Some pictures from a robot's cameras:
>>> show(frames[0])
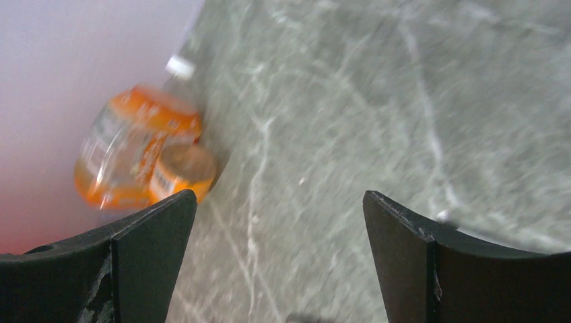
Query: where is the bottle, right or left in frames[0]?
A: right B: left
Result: B
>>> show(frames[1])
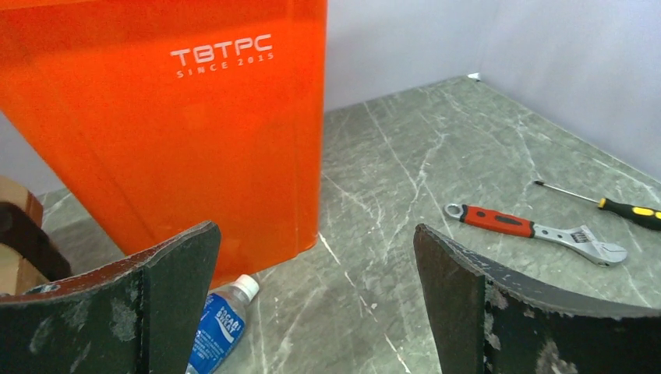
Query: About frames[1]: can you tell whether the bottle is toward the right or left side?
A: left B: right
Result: A
